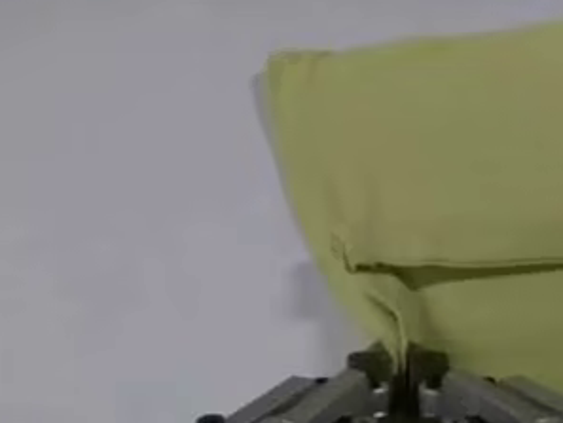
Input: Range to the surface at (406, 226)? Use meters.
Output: 0.283 m
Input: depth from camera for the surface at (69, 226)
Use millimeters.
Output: 335 mm
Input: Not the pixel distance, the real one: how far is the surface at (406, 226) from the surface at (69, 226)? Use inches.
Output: 6.8 in
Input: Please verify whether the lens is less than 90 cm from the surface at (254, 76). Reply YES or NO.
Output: YES
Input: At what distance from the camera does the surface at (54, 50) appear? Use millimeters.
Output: 496 mm
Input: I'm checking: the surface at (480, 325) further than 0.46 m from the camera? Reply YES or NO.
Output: NO
